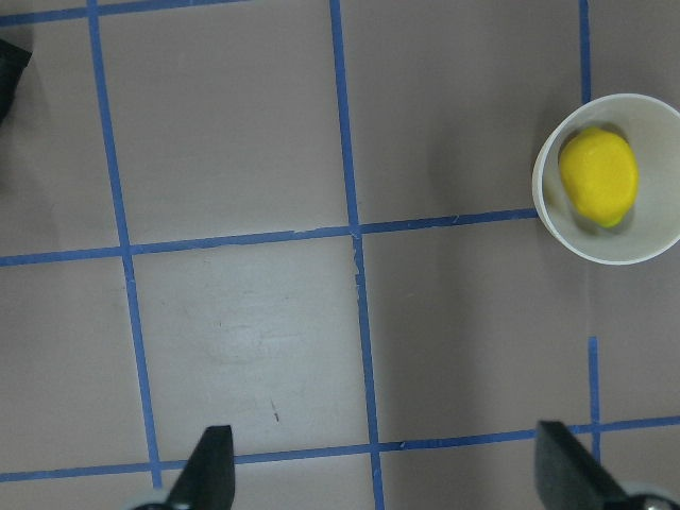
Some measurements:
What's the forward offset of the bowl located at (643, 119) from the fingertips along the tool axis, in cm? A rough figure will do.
31cm
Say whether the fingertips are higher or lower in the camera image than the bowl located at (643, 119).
Lower
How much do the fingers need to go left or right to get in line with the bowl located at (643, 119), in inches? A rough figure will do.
Right by 10in
